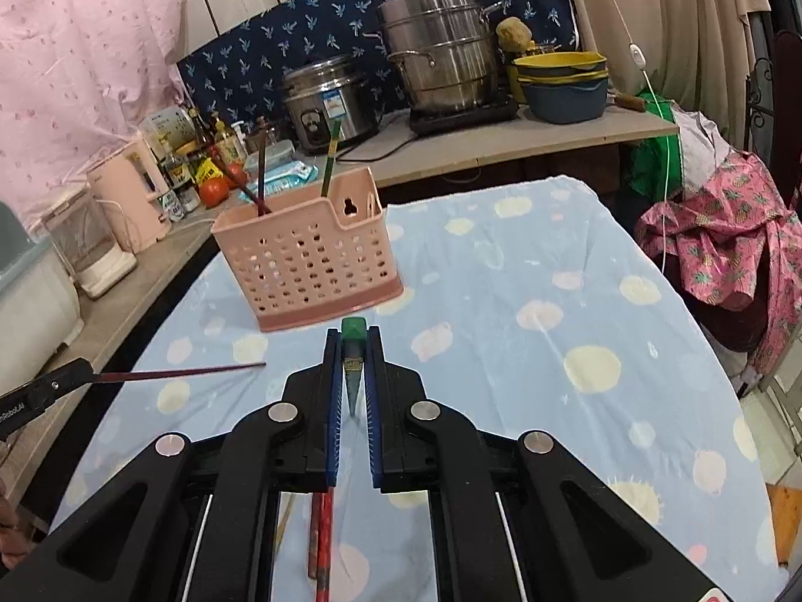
Side to side, the width of the pink utensil basket at pixel (317,260) is about 17.9 cm.
The red chopstick at pixel (323,541) is at a depth of 20.1 cm.
The vector from the red chopstick at pixel (323,541) to the pink utensil basket at pixel (317,260) has a length of 27.9 cm.
